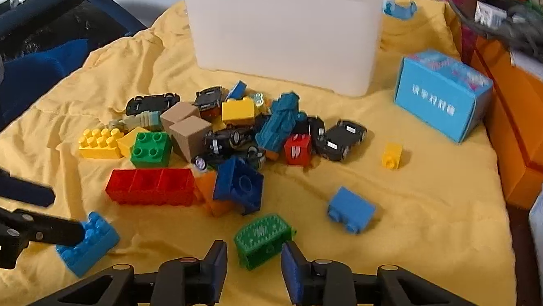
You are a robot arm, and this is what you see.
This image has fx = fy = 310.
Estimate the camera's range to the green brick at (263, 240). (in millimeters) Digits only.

187

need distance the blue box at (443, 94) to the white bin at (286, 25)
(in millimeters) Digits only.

185

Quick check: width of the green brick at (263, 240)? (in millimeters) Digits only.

38

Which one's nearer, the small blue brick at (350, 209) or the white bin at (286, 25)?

small blue brick

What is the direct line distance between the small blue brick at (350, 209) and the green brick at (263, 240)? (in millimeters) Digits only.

67

